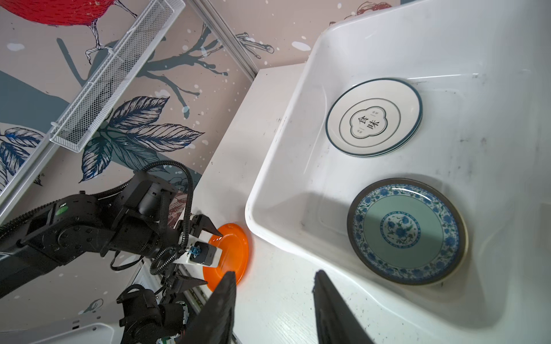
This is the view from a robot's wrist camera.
Compared with the jaws, the white black-rimmed plate at column 374, row 117 is off to the right.
Relative to the jaws, the side-to-side position of the teal-patterned plate at column 406, row 231 is 21 cm to the right.
The lateral move that lines the hand up with the white plastic bin at column 277, row 143 is 1 cm to the right.
